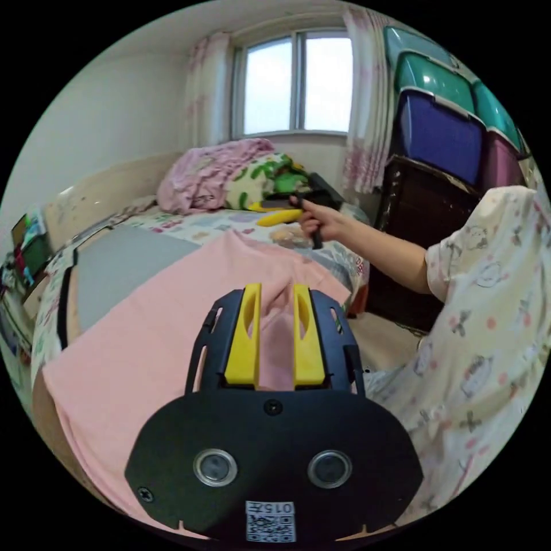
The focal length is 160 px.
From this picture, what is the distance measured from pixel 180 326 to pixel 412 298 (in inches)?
62.41

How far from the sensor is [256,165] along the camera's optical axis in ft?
3.923

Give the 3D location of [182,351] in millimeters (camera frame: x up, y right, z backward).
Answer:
(-155, -209, -302)

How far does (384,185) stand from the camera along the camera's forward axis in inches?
42.61

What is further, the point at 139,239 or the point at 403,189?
the point at 139,239

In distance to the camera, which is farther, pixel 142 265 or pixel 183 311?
pixel 142 265

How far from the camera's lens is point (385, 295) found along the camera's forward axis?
3.991 feet

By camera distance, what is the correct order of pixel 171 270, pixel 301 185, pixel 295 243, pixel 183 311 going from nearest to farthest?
pixel 183 311
pixel 171 270
pixel 295 243
pixel 301 185

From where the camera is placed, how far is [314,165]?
1.595m

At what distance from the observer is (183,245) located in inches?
28.82

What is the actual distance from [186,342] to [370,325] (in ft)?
4.880

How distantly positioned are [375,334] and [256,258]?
1275 mm

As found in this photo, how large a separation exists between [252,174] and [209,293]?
1166 millimetres

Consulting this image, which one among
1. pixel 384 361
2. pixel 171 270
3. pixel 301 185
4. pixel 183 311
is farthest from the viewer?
pixel 301 185

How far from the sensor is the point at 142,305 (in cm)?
38.9

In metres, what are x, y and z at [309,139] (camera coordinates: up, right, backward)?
(1.700, 0.389, -1.455)

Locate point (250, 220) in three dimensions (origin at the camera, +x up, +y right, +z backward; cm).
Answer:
(41.0, -17.9, -103.5)

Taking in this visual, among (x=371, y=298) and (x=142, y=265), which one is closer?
(x=142, y=265)

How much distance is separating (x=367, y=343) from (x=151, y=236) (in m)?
1.850

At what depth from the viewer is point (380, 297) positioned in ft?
4.099

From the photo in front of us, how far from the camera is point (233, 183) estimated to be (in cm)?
120.8

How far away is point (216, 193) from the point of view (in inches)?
48.00

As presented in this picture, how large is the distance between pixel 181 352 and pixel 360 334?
1358mm
